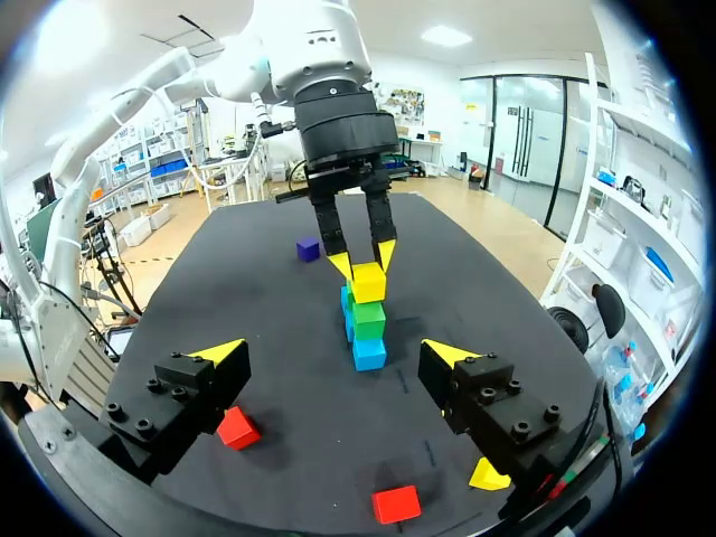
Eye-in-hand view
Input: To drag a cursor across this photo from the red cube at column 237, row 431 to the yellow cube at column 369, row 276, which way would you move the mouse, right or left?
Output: Right.
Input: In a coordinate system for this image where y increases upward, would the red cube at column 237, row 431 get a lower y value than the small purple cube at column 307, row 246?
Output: Yes.
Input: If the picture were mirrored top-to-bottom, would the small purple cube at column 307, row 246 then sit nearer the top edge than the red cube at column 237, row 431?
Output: No.
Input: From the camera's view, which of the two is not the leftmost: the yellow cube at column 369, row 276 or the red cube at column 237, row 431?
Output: The yellow cube.
